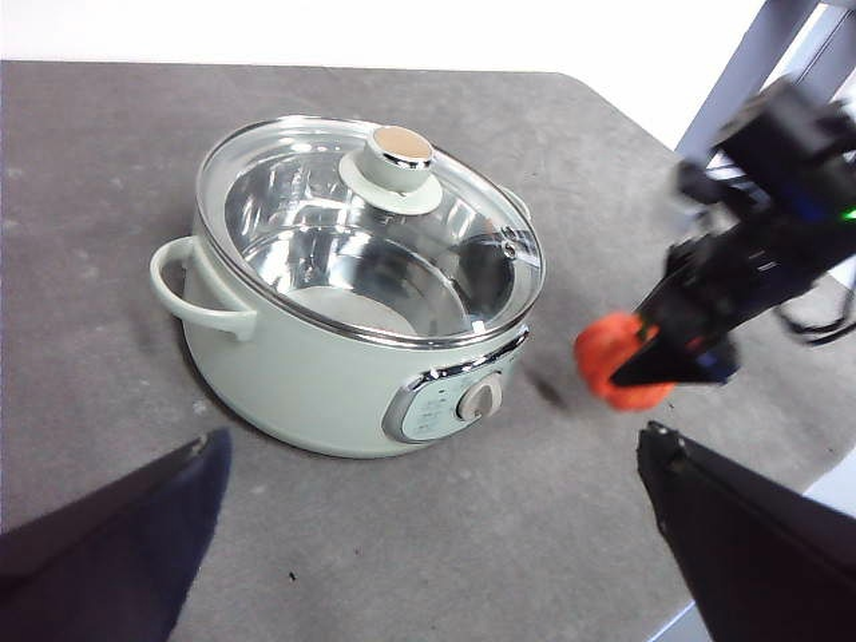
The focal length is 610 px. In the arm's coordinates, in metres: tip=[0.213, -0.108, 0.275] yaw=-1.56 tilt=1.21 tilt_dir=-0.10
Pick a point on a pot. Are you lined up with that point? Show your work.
Pot: pixel (351, 310)
Where the gripper would land, going straight down: below the image
Error right in the image ≈ -0.007 m
Error up in the image ≈ 0.320 m
Image right, in the arm's axes = (cos(yaw), sin(yaw)) = (cos(-1.56), sin(-1.56)) = (0.011, -1.000)
Image up, in the arm's axes = (-sin(yaw), cos(yaw)) = (1.000, 0.011)
Move = error right · image right + error up · image up = -0.007 · (0.011, -1.000) + 0.320 · (1.000, 0.011) = (0.320, 0.011) m
Goal = tip + move = (0.213, -0.108) + (0.320, 0.011) = (0.533, -0.097) m
Distance to move = √(0.320² + 0.011²) = 0.320 m
Lined up (within 0.02 m)? 0.320 ≥ 0.02, so no
